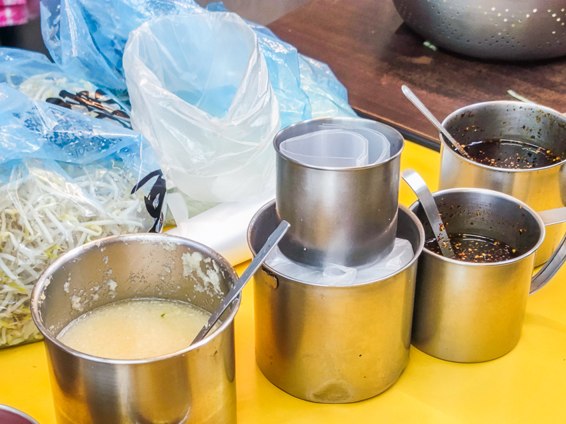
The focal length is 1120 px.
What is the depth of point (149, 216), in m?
0.805
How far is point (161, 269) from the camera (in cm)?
73.9
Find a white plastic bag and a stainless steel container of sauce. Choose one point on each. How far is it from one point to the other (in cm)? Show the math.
White plastic bag: pixel (205, 105), depth ≈ 89.3 cm
Stainless steel container of sauce: pixel (139, 383), depth ≈ 63.0 cm
Offset across the image ≈ 20.7 cm
Depth offset = 89.3 − 63.0 = 26.3 cm
Total distance = √(offset across the image² + depth offset²) = √(20.7² + 26.3²) = 33.5 cm
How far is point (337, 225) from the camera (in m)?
0.697
